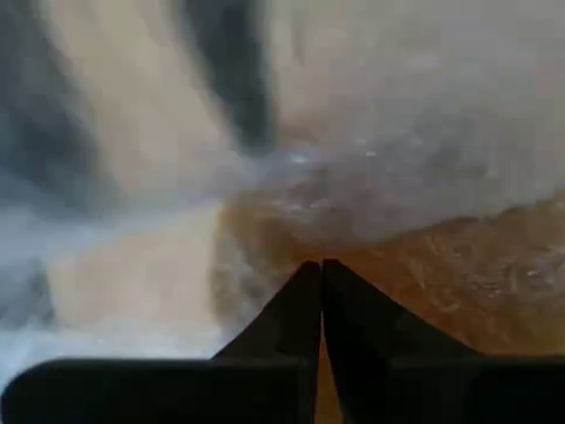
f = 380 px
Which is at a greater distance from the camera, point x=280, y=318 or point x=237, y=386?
point x=280, y=318

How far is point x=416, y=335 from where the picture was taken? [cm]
6.3 cm

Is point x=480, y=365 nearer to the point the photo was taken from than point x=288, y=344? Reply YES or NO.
YES

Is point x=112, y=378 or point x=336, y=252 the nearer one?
point x=112, y=378

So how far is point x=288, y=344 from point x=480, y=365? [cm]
3.1 cm

